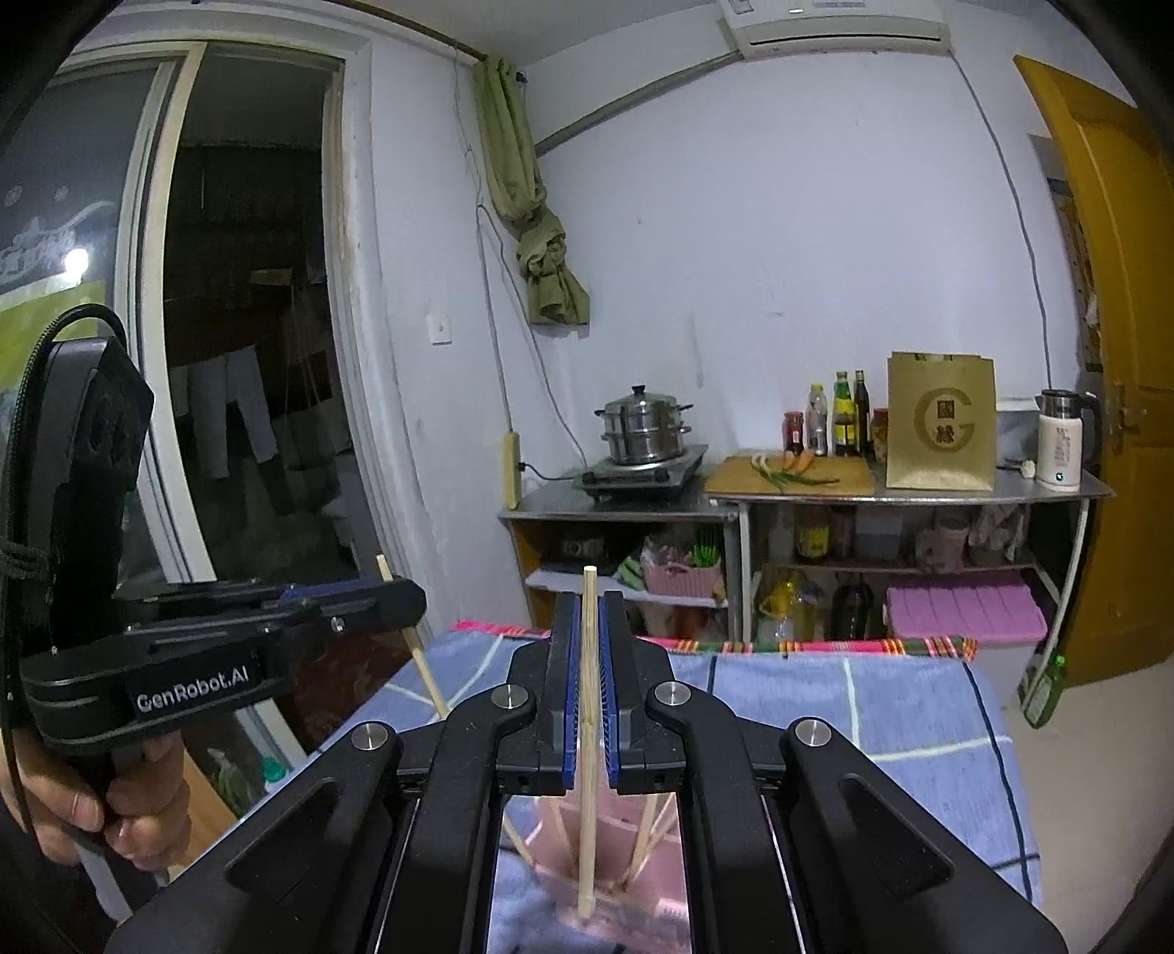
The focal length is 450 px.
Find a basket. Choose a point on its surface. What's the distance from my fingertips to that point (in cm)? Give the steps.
Where the fingertips would meet: pixel (587, 617), depth ~ 12.9 cm
Basket: pixel (674, 577), depth ~ 122.8 cm
Forward = object depth - fingertip depth = 122.8 - 12.9 = 109.9 cm
Right of the fingertips ~ 25.2 cm
Down from the fingertips ~ 20.1 cm
Total distance = sqrt(forward**2 + right**2 + down**2) = sqrt(109.9**2 + 25.2**2 + 20.1**2) = 114.5 cm
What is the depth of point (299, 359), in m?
2.532
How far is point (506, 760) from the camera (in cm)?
6.5
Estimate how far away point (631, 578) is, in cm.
134.2
